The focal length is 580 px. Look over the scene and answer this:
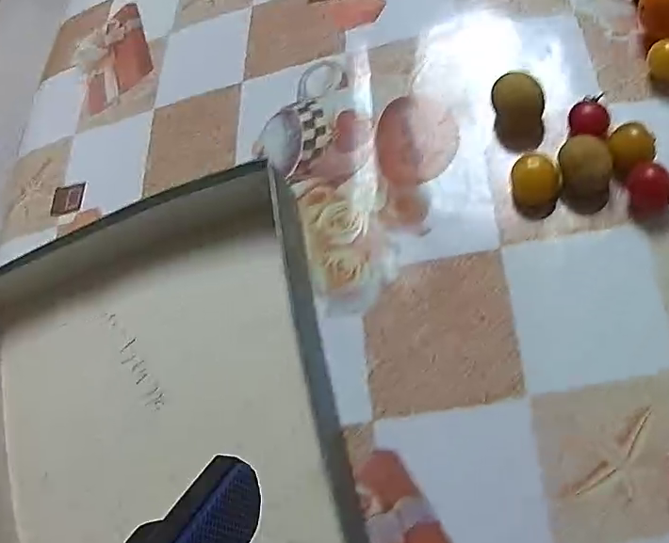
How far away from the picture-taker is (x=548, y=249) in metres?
0.24

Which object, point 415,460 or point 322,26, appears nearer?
point 415,460

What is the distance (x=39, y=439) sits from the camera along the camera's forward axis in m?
0.28

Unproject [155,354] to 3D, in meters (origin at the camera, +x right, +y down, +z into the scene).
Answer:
(-0.090, 0.039, 0.275)

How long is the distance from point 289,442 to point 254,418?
0.02 metres

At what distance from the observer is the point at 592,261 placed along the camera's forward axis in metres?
0.23

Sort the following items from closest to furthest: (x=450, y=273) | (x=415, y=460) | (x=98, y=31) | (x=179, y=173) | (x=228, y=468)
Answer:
(x=228, y=468)
(x=415, y=460)
(x=450, y=273)
(x=179, y=173)
(x=98, y=31)

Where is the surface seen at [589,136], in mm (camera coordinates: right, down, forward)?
(107, -60, 228)

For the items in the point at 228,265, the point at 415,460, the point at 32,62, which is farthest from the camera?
the point at 32,62

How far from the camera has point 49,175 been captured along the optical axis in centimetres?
35.3

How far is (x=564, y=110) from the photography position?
0.26 metres

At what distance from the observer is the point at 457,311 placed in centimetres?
24.0

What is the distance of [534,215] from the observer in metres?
0.24

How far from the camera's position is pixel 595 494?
0.20m

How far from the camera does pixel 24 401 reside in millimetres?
295

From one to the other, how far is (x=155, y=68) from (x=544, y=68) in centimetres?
24.7

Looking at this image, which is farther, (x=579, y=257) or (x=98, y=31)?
(x=98, y=31)

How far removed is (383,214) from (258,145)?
0.09 m

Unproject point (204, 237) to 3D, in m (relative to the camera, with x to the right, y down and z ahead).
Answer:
(-0.066, -0.017, 0.289)

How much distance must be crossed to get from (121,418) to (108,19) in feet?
0.99

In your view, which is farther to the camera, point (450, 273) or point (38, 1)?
point (38, 1)

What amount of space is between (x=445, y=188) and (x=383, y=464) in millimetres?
126

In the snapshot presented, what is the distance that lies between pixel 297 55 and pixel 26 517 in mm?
300
